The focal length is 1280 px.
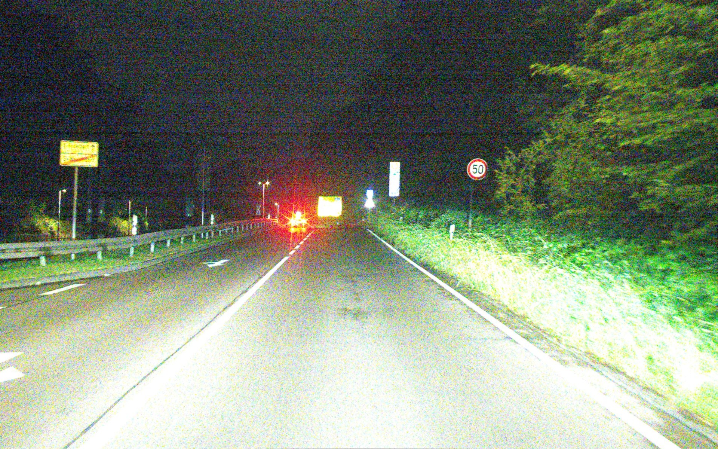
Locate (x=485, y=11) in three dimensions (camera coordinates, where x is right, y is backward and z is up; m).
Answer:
(4.69, -46.44, 7.49)

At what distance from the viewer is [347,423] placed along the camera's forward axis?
9.05 metres

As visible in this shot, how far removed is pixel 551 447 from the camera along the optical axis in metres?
8.16

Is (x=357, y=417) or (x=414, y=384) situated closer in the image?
(x=357, y=417)

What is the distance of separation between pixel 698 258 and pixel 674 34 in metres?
4.82

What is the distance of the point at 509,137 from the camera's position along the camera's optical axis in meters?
38.2

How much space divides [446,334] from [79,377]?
16.9 feet

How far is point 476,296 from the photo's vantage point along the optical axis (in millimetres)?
21436

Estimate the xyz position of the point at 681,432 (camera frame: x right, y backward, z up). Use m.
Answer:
(2.22, -8.75, -1.44)

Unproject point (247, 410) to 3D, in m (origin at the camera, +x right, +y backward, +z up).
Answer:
(-0.82, -9.57, -1.42)

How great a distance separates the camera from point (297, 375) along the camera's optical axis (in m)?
11.5

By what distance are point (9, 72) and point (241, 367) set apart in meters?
62.8

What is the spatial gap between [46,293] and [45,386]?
12374 mm

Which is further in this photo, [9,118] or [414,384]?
[9,118]

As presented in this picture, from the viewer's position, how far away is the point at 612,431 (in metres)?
8.82

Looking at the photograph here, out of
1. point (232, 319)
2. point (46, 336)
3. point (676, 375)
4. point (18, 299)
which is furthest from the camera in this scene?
point (18, 299)

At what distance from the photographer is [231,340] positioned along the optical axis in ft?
47.7

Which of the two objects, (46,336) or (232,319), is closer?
(46,336)

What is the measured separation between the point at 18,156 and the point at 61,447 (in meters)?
67.9

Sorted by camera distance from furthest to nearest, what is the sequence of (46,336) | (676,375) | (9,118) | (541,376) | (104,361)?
(9,118), (46,336), (104,361), (541,376), (676,375)

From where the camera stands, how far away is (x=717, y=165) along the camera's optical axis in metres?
13.0

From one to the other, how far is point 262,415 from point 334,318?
8185 mm

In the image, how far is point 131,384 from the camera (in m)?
11.0
